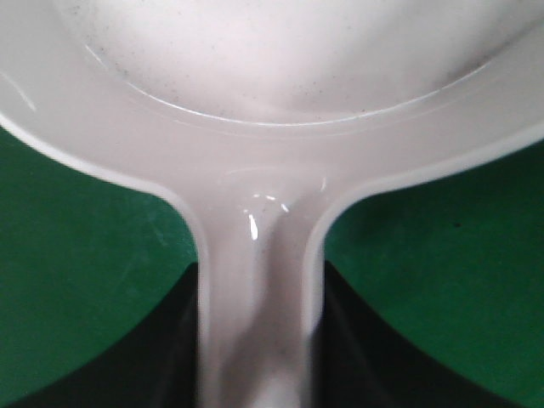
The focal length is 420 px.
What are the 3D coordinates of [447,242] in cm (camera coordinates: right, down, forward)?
(7.7, 2.4, 17.5)

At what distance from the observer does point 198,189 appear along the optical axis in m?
0.111

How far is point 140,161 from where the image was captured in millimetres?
120

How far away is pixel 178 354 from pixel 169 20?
125 mm

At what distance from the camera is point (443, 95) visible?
0.413 feet

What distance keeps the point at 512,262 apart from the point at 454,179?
0.042 meters

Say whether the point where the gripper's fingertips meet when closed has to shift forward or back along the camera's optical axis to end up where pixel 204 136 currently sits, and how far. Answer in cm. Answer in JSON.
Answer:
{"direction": "forward", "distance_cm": 3.2}

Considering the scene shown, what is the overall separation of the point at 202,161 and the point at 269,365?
0.064 meters

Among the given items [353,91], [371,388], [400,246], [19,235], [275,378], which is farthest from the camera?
[19,235]

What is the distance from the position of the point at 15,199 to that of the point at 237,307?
0.180m

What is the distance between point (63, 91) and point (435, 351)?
0.617 ft

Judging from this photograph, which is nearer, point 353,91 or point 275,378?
point 275,378

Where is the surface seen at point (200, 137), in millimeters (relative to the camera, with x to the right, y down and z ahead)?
(-22, -17, 152)

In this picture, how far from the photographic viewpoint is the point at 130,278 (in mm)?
220

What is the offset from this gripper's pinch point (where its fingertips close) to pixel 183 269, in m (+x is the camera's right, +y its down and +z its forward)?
(-0.039, 0.012, 0.090)

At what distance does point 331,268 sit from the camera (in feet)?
0.353

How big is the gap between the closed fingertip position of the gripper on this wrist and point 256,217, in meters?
0.026

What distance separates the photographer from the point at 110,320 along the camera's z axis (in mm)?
232

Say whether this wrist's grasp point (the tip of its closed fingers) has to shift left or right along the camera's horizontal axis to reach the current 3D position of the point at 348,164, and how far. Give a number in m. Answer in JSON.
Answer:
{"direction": "right", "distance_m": 0.024}

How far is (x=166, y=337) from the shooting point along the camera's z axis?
0.245 feet

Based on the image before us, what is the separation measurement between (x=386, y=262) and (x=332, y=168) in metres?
0.086

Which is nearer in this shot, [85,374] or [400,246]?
[85,374]

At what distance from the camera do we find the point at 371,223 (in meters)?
0.181

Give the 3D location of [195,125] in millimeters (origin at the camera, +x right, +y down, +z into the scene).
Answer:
(-25, -22, 158)

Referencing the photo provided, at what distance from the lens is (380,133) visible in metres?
0.137

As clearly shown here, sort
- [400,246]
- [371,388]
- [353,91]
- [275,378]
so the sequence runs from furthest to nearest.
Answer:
[400,246] → [353,91] → [275,378] → [371,388]
